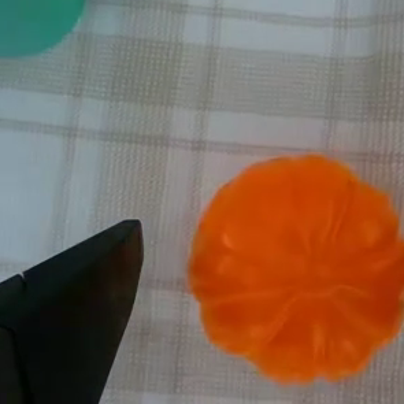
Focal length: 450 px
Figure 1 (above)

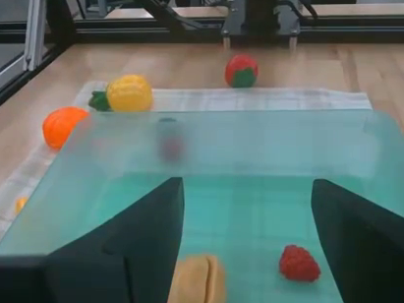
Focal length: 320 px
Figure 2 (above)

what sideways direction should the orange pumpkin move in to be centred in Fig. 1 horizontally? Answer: Left.
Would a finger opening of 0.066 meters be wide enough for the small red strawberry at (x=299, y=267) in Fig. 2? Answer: Yes.
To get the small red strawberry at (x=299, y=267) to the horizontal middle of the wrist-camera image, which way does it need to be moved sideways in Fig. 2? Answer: Left.
